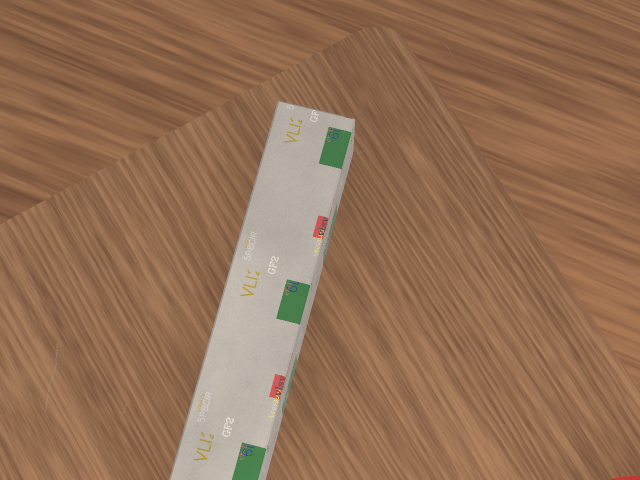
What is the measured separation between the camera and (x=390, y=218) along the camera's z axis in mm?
765

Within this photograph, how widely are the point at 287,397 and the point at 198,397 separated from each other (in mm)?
61

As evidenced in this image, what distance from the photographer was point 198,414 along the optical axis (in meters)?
0.69

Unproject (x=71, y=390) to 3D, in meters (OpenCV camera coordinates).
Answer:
(-0.122, 0.074, 0.737)

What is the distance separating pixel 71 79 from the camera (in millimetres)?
789

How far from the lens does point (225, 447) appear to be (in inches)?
26.83

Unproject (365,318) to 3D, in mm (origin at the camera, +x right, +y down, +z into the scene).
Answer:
(23, 39, 749)

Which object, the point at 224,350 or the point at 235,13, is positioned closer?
the point at 224,350

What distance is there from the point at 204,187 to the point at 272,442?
0.14 meters

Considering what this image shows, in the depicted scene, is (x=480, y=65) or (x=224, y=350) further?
(x=480, y=65)

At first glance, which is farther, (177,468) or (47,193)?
(47,193)

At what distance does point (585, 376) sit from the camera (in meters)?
0.74

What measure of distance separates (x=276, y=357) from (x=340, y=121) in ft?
0.40

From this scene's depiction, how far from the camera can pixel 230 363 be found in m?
0.69

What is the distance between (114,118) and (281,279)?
0.468ft

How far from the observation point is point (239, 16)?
801 millimetres

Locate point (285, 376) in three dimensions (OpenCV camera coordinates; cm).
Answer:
(-1.6, 6.3, 69.2)

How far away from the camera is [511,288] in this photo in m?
0.75

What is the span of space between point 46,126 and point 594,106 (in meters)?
0.28

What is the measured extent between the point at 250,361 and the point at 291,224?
69mm

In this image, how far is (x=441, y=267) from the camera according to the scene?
0.76 metres
